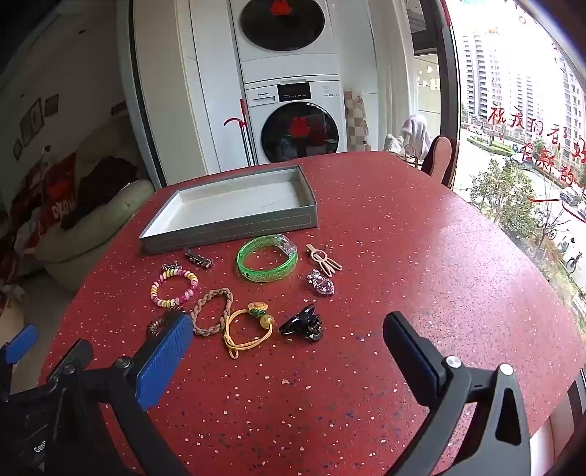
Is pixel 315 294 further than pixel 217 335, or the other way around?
pixel 315 294

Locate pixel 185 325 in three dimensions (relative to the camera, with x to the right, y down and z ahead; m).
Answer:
(-0.049, 0.037, 0.098)

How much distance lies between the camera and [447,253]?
0.242 m

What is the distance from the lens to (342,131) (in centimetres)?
128.7

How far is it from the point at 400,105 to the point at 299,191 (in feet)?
3.448

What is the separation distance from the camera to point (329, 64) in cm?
100.4

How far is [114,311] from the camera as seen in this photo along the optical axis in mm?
239

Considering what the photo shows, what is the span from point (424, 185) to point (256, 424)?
0.505 meters

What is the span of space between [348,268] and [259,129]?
50.28 inches

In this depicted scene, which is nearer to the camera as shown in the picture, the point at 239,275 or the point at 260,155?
the point at 239,275

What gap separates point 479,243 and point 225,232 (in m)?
0.381

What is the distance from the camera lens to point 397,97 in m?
0.930

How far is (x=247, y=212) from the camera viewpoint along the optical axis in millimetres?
385

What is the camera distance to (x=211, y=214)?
408 millimetres

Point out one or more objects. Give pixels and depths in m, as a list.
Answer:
- tray [234, 223]: 0.311 m
- brooch [322, 283]: 0.230 m

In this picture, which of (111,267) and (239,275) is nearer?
(239,275)

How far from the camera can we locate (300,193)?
420 mm

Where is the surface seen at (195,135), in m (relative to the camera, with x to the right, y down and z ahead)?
(-0.473, -0.592, 0.985)
